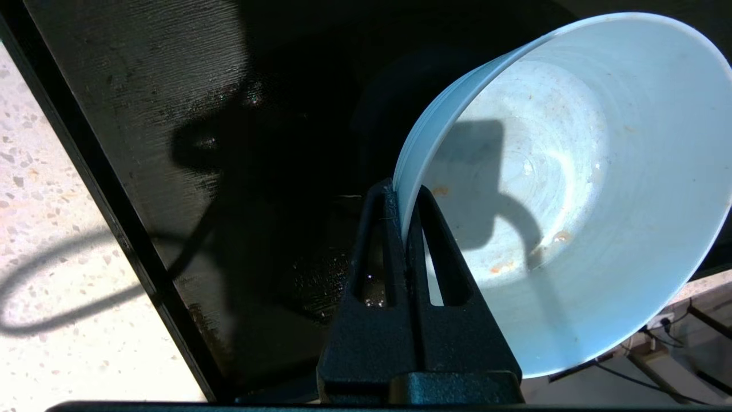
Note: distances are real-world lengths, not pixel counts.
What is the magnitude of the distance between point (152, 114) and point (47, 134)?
48mm

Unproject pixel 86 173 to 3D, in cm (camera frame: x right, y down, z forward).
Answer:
(-11.9, -1.7, 16.1)

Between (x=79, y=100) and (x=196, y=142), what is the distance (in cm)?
4.7

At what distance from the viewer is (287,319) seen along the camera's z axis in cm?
19.9

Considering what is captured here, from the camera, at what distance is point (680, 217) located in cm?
13.9

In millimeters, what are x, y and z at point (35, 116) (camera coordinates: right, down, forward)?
(-141, -41, 162)

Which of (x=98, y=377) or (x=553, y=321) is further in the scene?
(x=98, y=377)

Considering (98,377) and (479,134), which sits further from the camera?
(98,377)

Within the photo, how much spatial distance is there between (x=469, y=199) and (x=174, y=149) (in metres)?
0.135

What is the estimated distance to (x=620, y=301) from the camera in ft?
0.490

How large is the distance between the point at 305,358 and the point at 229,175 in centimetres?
10.8

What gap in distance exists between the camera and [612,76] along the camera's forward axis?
13.5 cm

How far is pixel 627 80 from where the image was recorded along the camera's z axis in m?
0.132

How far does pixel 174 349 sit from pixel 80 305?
0.170 feet

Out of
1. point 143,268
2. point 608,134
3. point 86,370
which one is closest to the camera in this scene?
point 608,134

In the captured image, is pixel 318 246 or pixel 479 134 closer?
pixel 479 134

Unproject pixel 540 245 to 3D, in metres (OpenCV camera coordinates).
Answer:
(0.084, 0.016, 0.176)

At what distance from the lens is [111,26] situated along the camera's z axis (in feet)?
0.494

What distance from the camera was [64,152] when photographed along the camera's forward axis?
16.8 cm

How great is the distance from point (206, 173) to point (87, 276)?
85 mm

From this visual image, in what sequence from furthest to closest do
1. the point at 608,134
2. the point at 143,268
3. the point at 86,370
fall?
the point at 86,370 > the point at 143,268 > the point at 608,134

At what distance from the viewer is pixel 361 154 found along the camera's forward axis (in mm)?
178

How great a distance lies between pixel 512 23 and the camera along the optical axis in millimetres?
169
